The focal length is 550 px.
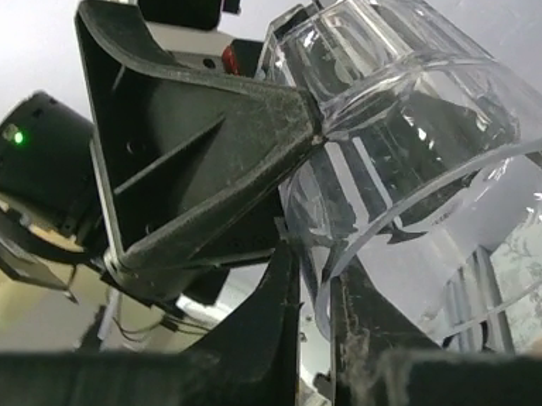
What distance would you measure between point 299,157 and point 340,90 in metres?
0.021

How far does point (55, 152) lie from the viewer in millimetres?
265

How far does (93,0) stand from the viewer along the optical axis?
19.3 centimetres

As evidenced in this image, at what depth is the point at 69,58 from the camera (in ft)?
2.520

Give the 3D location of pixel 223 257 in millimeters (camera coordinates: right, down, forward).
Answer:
(-16, 18, 190)

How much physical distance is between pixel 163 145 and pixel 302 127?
66mm

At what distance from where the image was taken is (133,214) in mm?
174

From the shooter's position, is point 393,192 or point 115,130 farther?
point 115,130

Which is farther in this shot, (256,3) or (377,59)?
(256,3)

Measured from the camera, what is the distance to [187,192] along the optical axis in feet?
0.542

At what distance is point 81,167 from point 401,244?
16.7 cm

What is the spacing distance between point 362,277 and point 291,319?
2.6cm

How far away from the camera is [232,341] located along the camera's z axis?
0.272ft

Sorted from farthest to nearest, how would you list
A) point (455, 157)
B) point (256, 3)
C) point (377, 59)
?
1. point (256, 3)
2. point (377, 59)
3. point (455, 157)

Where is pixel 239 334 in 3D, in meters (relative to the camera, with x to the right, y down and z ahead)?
(-0.005, 0.020, 0.087)

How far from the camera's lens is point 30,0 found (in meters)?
0.748

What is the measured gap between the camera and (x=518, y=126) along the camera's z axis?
11.0 cm

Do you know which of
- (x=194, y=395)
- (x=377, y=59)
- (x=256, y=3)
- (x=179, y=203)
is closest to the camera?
(x=194, y=395)

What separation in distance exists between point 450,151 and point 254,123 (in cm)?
5.0

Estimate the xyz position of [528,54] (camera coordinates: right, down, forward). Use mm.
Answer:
(297, -172, 606)

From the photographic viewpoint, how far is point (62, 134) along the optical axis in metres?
0.267

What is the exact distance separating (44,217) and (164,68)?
14.2 cm

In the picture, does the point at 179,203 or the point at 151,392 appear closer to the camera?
the point at 151,392
